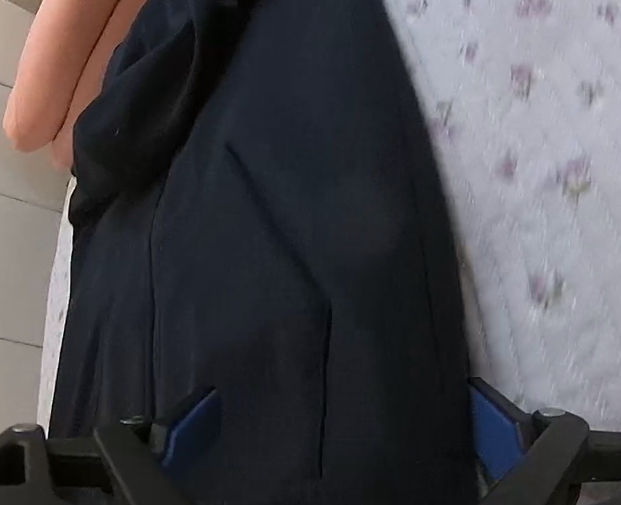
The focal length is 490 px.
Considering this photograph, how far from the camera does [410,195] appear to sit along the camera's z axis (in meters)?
0.162

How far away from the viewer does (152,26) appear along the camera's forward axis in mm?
460

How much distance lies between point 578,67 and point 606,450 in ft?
0.316

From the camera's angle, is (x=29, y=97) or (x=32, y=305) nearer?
(x=29, y=97)

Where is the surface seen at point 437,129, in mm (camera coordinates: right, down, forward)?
(43, -42, 160)

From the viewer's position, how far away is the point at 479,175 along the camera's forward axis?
0.141 m

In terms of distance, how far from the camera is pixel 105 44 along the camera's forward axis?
0.670 m

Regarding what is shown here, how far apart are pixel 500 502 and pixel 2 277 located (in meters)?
1.664

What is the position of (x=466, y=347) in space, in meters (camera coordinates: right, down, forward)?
(0.042, 0.026, 0.127)

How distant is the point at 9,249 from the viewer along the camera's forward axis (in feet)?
4.695

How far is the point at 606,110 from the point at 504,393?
81mm

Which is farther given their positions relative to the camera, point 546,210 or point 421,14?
point 421,14

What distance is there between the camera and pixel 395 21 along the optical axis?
0.605 feet

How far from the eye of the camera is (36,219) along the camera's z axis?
1.576m

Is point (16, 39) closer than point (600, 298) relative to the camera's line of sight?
No

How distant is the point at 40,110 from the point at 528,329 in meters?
0.876

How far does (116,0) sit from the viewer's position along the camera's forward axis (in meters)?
0.618

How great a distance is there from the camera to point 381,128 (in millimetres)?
179

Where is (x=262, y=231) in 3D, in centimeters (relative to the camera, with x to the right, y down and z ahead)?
(-1.9, -0.8, 19.4)

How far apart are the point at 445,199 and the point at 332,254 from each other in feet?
0.137

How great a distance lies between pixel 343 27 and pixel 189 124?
16.6 centimetres

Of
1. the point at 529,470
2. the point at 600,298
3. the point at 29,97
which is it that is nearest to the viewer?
the point at 529,470

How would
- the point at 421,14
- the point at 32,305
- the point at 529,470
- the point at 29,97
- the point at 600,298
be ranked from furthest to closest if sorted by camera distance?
the point at 32,305, the point at 29,97, the point at 421,14, the point at 600,298, the point at 529,470
